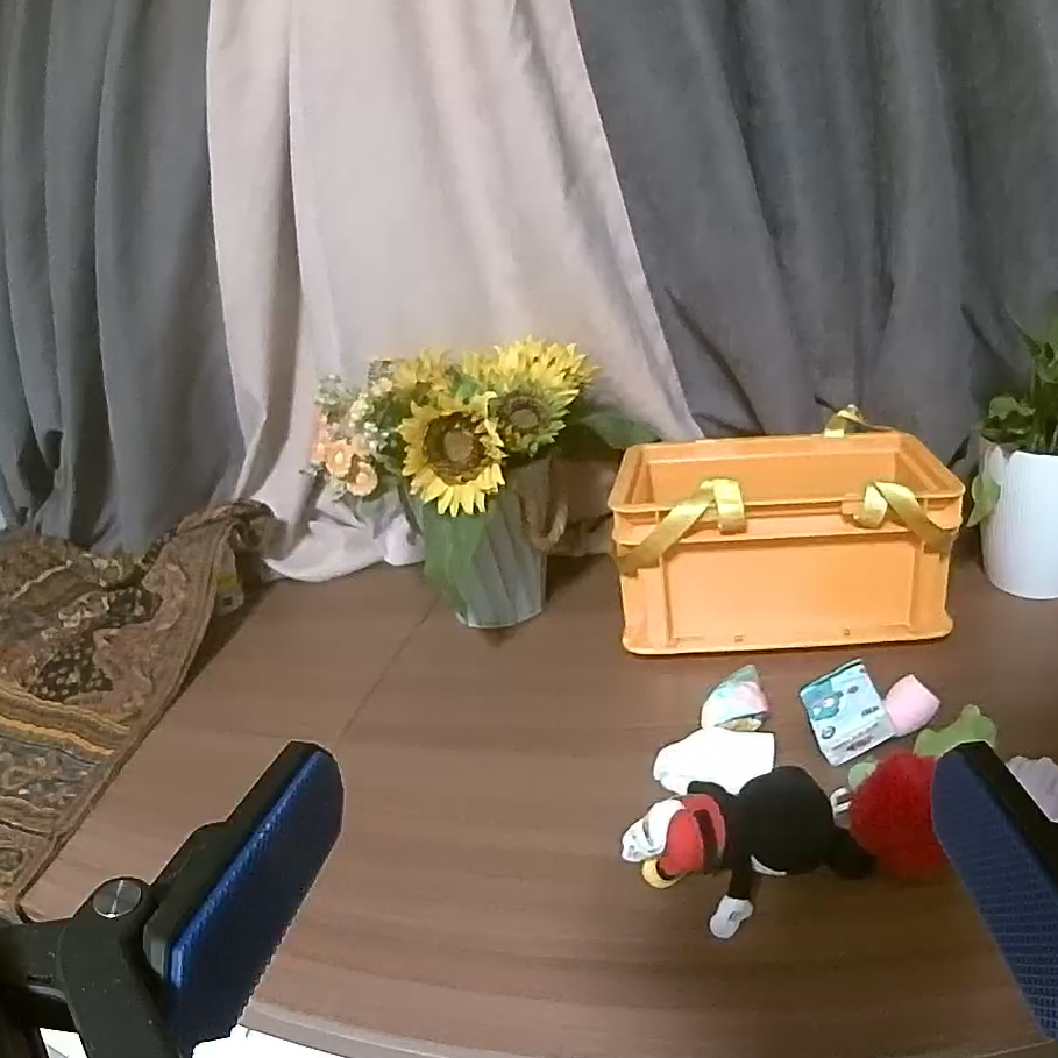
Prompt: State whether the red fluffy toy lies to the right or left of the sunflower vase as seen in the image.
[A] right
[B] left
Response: [A] right

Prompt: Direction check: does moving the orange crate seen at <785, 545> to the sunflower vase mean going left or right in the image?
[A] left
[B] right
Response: [A] left

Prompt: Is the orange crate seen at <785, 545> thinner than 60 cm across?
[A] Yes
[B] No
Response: [A] Yes

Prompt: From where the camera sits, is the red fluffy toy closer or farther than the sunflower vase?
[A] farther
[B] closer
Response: [B] closer

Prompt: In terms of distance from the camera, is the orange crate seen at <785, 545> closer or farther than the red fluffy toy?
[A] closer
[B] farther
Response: [B] farther

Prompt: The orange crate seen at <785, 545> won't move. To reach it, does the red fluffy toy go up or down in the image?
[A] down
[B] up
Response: [B] up

